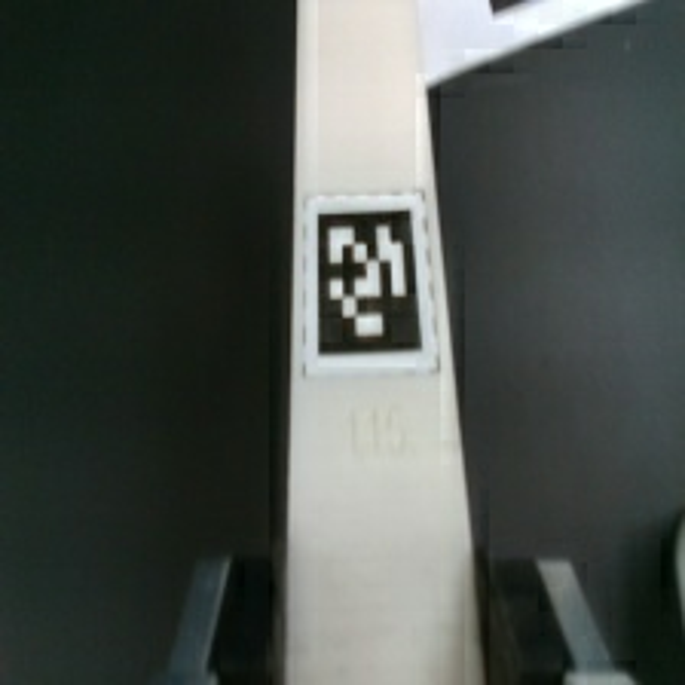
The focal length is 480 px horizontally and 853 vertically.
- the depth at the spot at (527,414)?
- approx. 186 millimeters
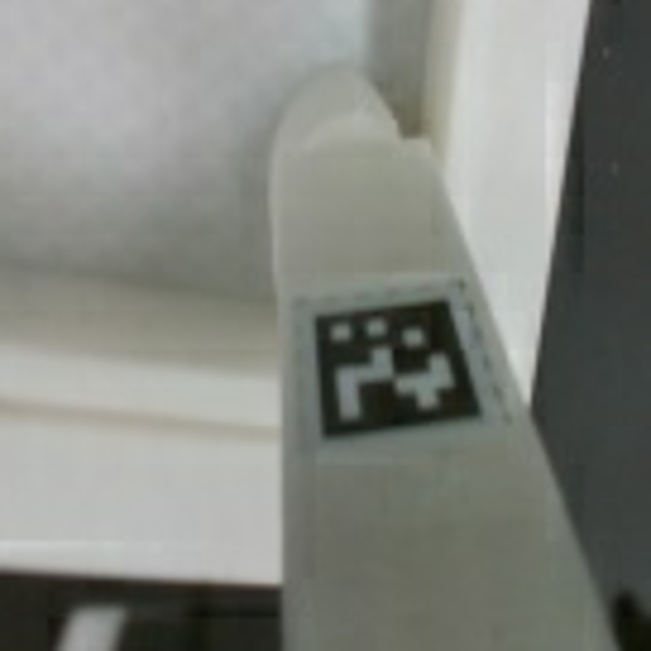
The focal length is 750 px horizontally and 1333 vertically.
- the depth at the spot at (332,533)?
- approx. 76 millimeters
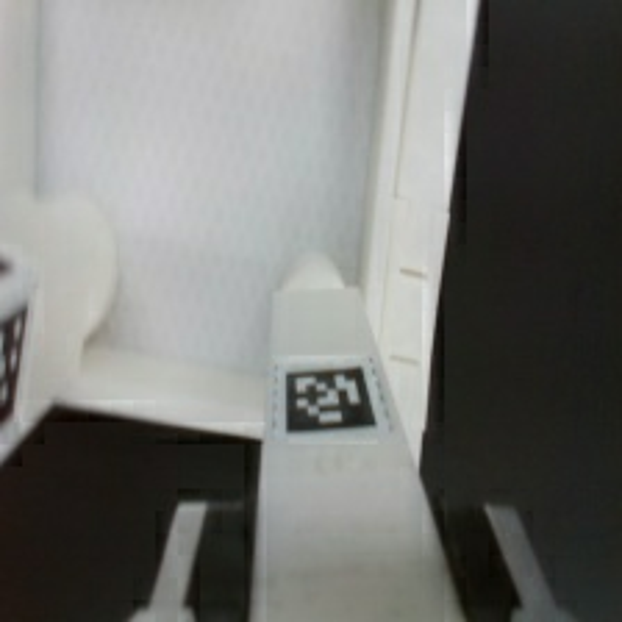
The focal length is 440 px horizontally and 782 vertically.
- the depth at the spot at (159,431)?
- approx. 204 millimeters
